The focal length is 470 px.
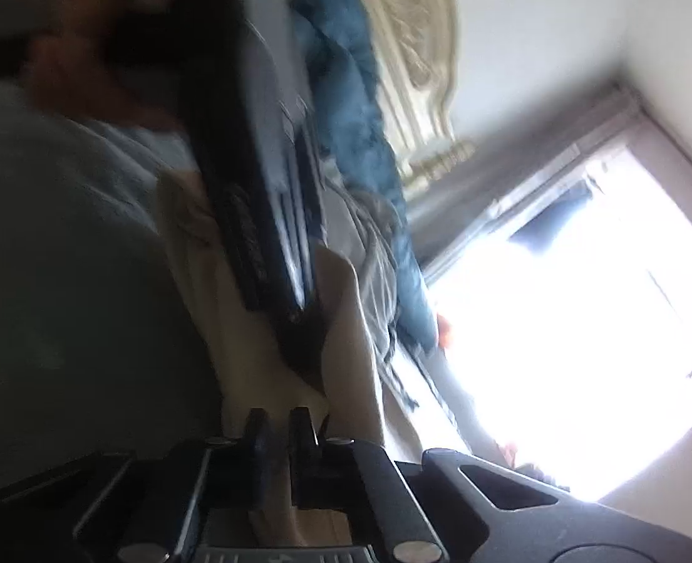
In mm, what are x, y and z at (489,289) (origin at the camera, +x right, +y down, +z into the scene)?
(846, 38, 2656)

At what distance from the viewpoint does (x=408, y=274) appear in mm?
1338

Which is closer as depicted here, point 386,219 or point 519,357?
point 386,219

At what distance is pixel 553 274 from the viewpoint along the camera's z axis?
266.6 cm

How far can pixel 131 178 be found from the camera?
22.3 centimetres

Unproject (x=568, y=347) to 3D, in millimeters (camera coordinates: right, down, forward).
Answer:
(1363, 376, 2590)

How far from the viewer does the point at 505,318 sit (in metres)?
2.734

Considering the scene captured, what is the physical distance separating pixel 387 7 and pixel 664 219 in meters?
2.013

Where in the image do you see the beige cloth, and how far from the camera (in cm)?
(278,505), 11.8 cm

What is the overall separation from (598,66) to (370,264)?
7.514 ft

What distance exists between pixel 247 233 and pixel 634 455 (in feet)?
8.381

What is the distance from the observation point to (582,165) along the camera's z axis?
2.266 meters

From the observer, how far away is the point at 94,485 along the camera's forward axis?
6.6 centimetres

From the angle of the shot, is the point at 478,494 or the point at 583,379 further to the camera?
the point at 583,379

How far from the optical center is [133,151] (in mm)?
244

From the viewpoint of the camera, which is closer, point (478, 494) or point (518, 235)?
point (478, 494)

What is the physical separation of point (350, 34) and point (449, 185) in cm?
134.4

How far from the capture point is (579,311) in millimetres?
2588
